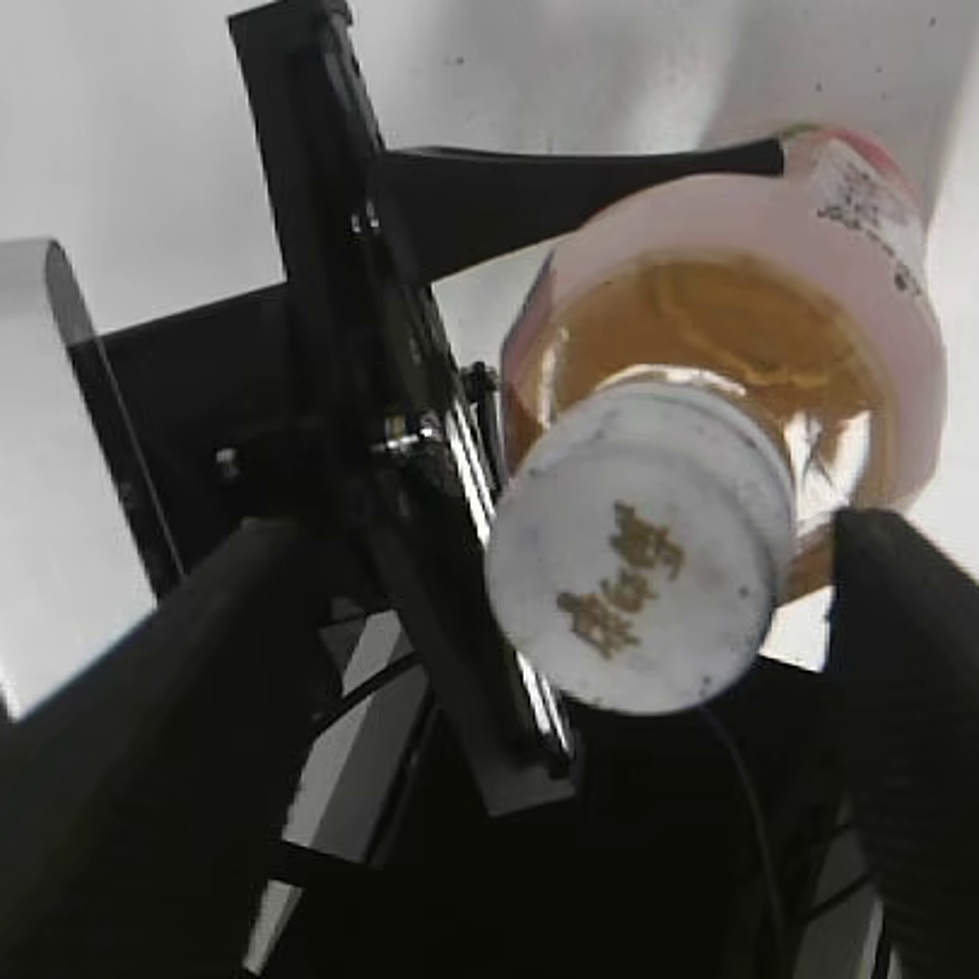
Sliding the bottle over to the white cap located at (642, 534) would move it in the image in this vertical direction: down.
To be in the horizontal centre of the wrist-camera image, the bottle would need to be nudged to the left.
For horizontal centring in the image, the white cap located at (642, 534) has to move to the left.
